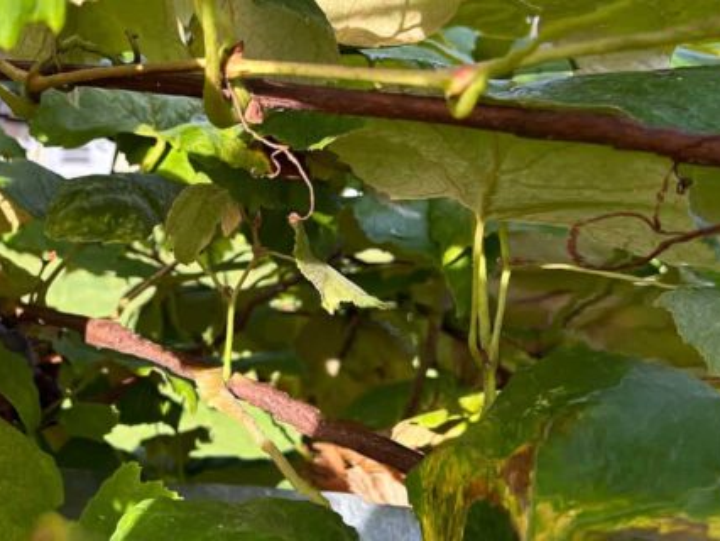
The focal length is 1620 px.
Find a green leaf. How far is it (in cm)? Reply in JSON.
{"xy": [524, 181], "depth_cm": 40.8}
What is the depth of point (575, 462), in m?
0.336
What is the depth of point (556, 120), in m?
0.360
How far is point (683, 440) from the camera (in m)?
0.327
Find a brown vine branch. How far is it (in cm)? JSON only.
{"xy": [237, 386], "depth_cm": 47.2}
